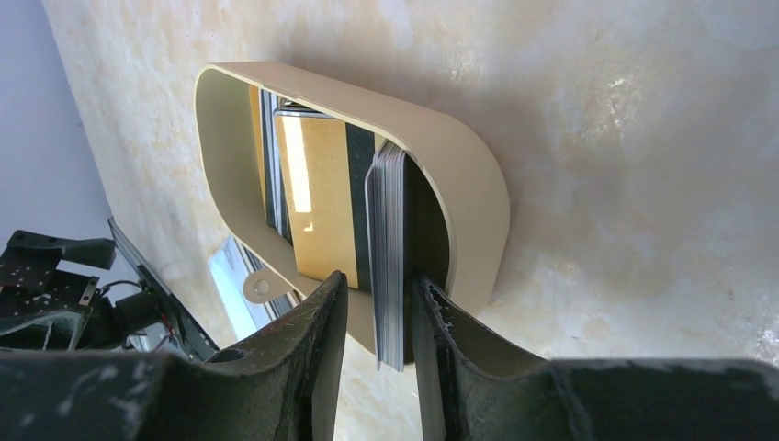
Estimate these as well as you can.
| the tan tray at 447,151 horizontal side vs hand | Right. |
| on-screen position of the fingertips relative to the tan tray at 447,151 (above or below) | Below. |
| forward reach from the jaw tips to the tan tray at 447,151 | 2.3cm. |
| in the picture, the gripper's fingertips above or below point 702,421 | Above. |
